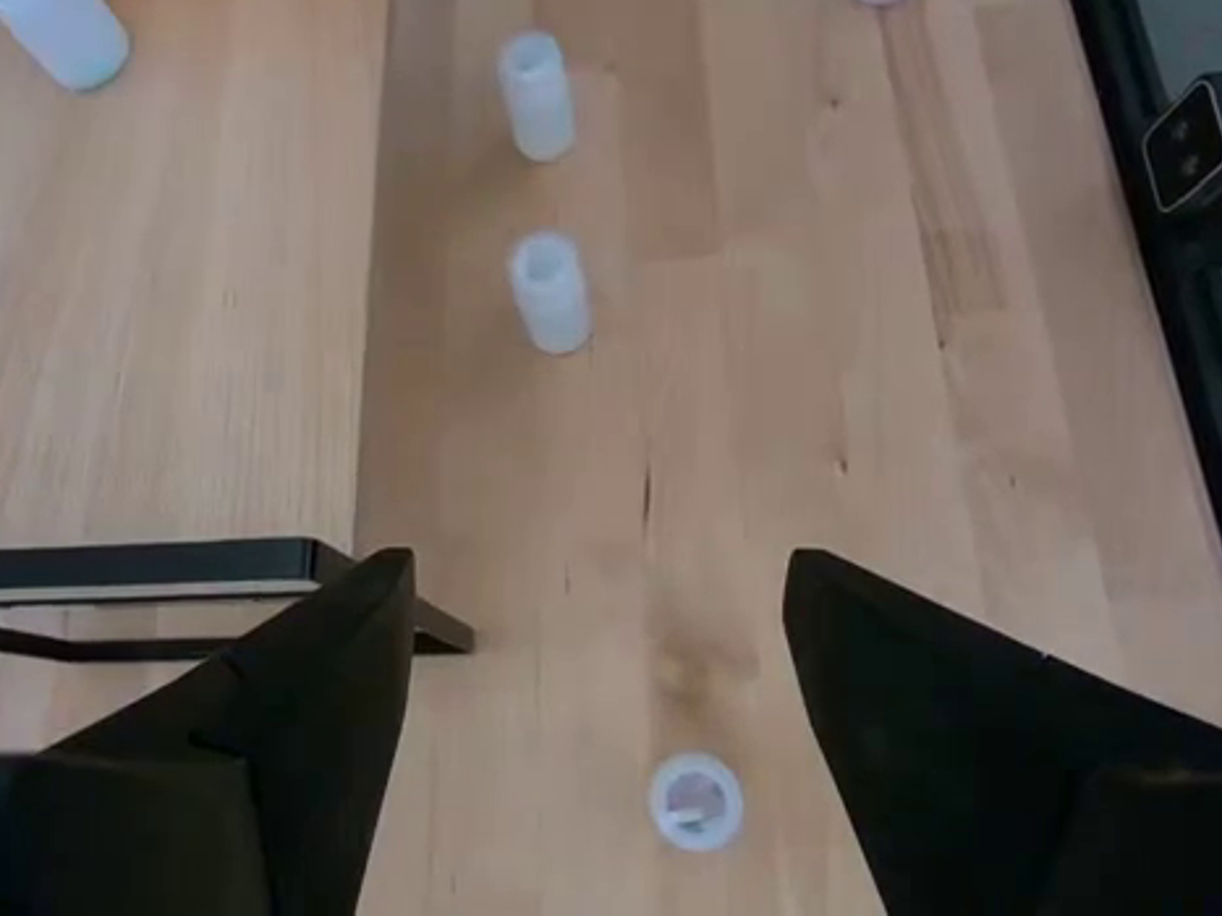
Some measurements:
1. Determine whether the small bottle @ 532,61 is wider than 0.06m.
No
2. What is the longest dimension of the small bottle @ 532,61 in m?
Approximately 0.064m
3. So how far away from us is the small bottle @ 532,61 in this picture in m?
Approximately 0.404m
